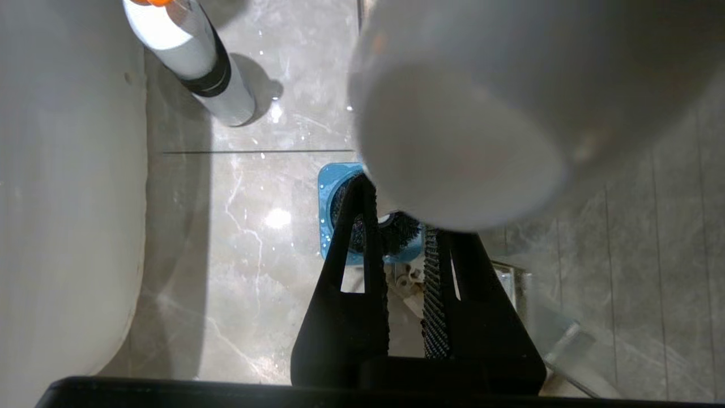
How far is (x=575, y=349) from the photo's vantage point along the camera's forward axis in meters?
0.557

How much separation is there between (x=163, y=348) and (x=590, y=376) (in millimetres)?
632

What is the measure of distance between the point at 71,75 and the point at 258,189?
0.785ft

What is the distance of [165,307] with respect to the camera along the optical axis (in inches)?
19.78

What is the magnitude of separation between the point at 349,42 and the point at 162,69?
0.270 m

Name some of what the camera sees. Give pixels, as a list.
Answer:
- orange cap (160, 2)

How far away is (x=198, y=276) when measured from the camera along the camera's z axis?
50.9 centimetres

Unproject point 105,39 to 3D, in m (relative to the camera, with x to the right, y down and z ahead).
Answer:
(-0.310, -0.197, 0.433)

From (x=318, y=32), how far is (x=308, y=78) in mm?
73

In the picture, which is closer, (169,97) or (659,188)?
(169,97)

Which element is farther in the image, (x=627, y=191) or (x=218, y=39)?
(x=627, y=191)

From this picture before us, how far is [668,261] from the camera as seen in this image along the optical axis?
0.574m

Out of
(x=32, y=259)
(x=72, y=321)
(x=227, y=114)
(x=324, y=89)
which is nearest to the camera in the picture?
(x=32, y=259)

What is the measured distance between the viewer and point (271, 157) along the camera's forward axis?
1.726 feet

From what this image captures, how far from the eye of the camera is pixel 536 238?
1.822ft

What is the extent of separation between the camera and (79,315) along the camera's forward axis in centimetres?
39.0

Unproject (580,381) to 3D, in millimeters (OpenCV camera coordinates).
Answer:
(328, 268, 550)

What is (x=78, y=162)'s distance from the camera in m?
0.372
